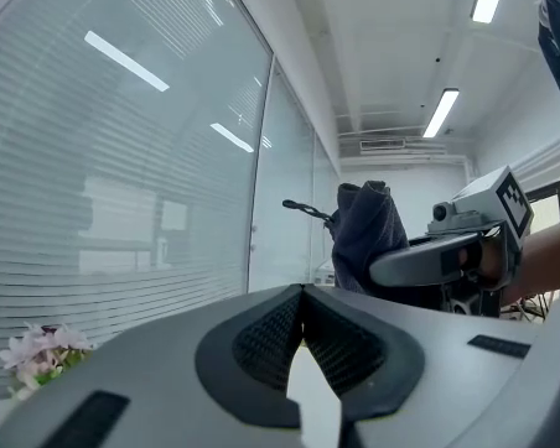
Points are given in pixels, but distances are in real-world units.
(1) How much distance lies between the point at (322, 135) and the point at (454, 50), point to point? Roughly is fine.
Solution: about 2.03 m
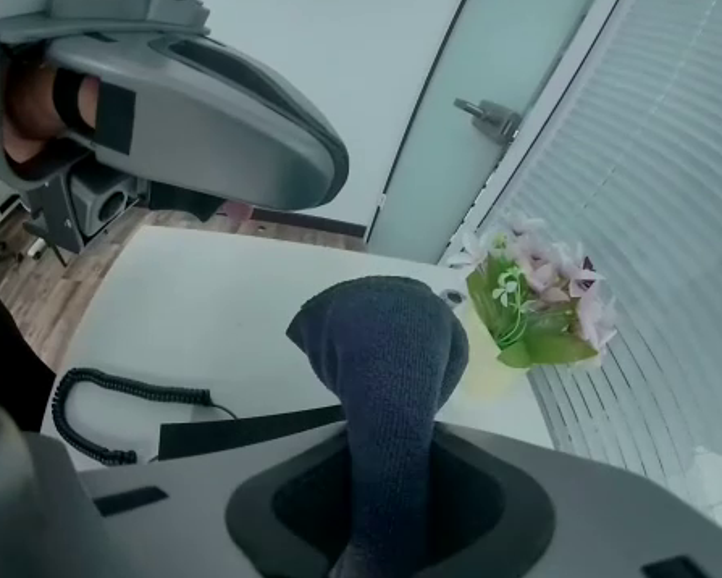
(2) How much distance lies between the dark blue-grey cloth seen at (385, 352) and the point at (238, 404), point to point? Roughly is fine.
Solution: about 0.19 m
